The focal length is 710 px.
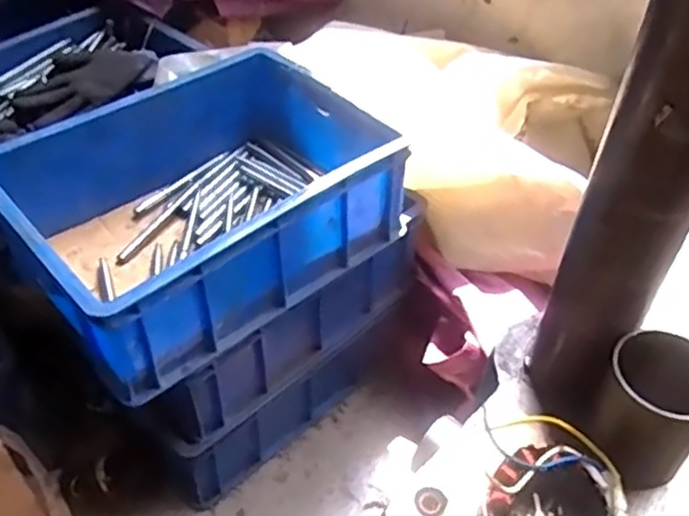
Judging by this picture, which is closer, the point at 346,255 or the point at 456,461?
the point at 456,461

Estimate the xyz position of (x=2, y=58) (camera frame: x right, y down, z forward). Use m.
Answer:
(-0.487, -0.285, 1.008)

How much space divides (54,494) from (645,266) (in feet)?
2.177

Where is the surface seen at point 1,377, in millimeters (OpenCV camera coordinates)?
(-457, 159, 943)

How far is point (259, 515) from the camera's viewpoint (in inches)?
35.34

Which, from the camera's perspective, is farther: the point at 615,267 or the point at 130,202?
the point at 130,202

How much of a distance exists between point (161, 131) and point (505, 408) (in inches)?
22.01

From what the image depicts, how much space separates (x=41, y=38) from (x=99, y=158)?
12.14 inches

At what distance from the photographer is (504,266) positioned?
93.4cm

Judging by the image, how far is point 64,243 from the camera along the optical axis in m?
0.835

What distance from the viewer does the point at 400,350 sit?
1037 millimetres

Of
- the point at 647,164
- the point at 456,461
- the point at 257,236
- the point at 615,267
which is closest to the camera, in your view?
the point at 647,164

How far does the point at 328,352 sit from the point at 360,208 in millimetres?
228

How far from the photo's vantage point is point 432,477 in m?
0.478

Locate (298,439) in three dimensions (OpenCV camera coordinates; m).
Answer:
(-0.063, 0.251, 0.976)

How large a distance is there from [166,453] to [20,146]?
16.23 inches

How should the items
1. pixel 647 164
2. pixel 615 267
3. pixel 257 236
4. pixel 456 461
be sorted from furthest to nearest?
pixel 257 236, pixel 456 461, pixel 615 267, pixel 647 164

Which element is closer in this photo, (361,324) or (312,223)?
(312,223)

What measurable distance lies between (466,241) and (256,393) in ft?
1.118

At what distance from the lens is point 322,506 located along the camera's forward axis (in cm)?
88.6

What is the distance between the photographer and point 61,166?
80.5 cm

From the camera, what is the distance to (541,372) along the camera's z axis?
52.1 centimetres

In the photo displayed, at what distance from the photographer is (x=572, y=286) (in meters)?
0.459
